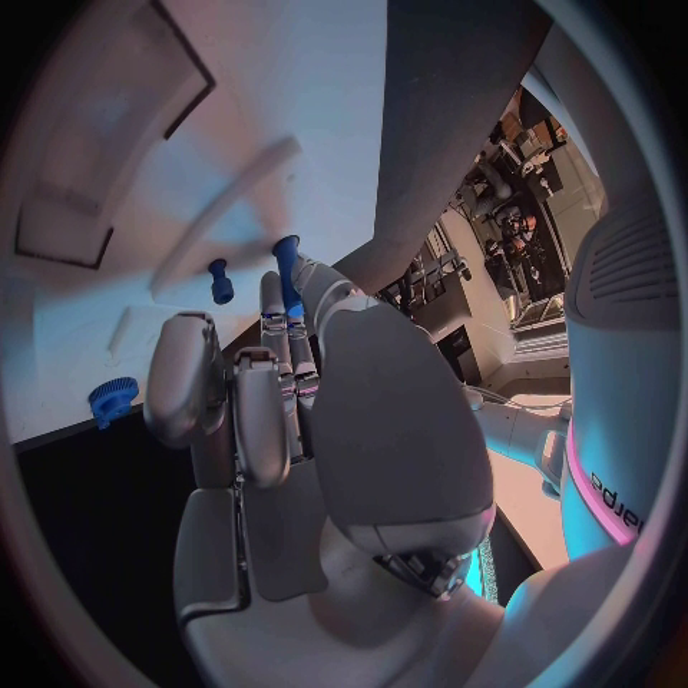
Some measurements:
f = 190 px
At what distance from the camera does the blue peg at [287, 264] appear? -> 12.9 cm.
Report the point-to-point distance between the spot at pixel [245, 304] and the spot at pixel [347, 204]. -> 12.4 cm.
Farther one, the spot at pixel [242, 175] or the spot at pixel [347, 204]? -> The spot at pixel [347, 204].
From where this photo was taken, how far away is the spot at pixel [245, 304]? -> 18.1 cm.
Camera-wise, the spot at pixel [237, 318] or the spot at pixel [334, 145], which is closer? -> The spot at pixel [334, 145].
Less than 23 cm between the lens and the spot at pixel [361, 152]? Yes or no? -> Yes.
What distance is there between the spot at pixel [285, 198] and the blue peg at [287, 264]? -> 4.1 cm.
